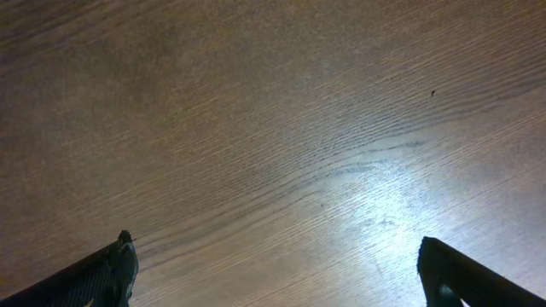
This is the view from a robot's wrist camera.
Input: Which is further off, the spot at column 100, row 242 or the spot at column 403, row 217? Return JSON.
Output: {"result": "spot at column 403, row 217"}
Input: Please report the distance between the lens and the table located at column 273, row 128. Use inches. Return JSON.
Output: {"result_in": 8.2}
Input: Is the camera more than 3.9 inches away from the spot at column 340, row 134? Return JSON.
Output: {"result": true}
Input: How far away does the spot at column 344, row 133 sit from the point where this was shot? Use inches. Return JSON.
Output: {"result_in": 8.7}
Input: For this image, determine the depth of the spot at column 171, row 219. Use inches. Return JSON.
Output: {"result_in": 8.4}
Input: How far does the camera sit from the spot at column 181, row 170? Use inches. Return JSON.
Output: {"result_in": 8.1}
